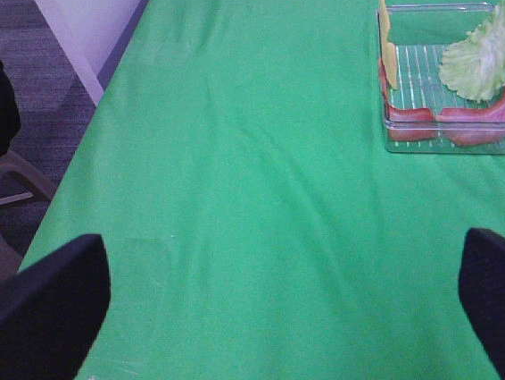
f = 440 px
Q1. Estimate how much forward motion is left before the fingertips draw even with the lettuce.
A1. Approx. 37.6 cm

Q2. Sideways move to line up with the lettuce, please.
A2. Right: 21.7 cm

